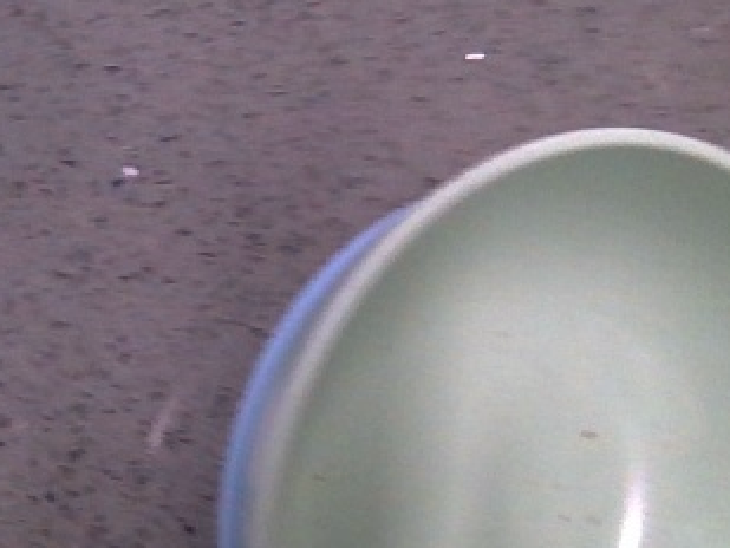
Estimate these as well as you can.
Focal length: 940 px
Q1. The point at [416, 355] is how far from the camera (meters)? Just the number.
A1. 0.208

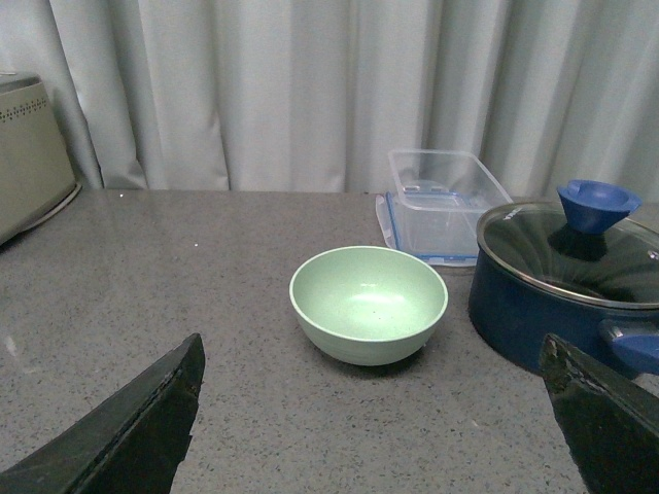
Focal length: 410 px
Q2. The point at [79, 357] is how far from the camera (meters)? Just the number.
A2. 0.368

